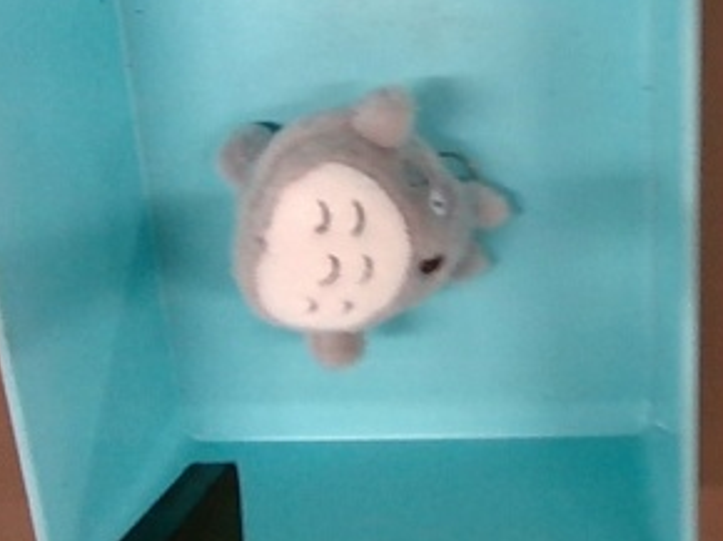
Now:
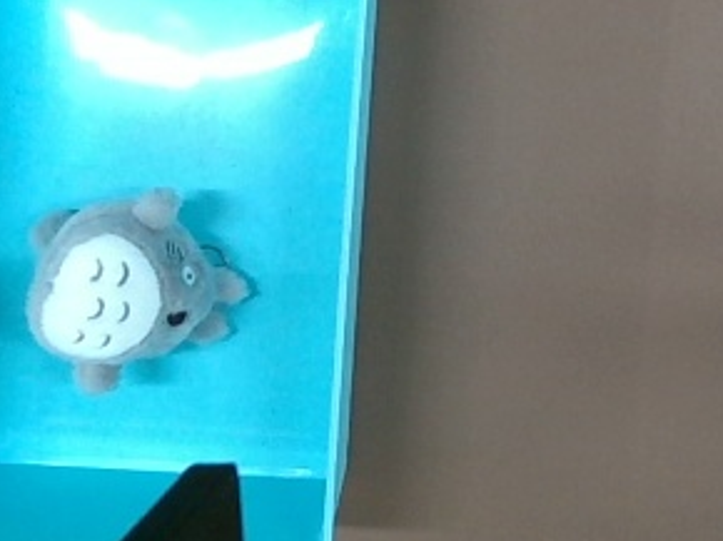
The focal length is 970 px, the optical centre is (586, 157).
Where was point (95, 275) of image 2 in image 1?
[321, 224]
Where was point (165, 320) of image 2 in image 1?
[418, 270]
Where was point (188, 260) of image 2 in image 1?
[434, 183]
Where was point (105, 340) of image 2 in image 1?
[346, 307]
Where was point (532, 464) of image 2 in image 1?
out of view
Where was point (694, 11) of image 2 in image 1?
out of view
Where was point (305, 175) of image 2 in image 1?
[568, 43]
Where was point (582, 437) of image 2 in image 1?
out of view
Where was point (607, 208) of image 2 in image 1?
out of view
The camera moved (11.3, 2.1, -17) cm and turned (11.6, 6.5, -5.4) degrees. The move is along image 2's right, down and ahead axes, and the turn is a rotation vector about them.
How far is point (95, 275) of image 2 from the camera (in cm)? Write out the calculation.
Match in image 1: (321, 224)
Lens distortion: small
Corrected for the turn = (321, 224) rotated by (-11.6, -6.5, 5.4) degrees = (172, 401)
Disparity in y = 401 − 275 = 126 px
Pixels from centre = 401 − 157 = 244 px
Depth = (focal length × move down − pixels from centre × move ahead) ÷ disparity = (970 × 2.1 − 244 × (-17)) ÷ 126 = (2037 − (-4148)) ÷ 126 = 6185 ÷ 126 = 49.1 cm
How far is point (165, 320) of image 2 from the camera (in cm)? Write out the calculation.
Match in image 1: (418, 270)
Lens distortion: small
Corrected for the turn = (418, 270) rotated by (-11.6, -6.5, 5.4) degrees = (271, 460)
Disparity in y = 460 − 320 = 140 px
Pixels from centre = 460 − 157 = 303 px
Depth = (focal length × move down − pixels from centre × move ahead) ÷ disparity = (970 × 2.1 − 303 × (-17)) ÷ 140 = (2037 − (-5151)) ÷ 140 = 7188 ÷ 140 = 51.3 cm
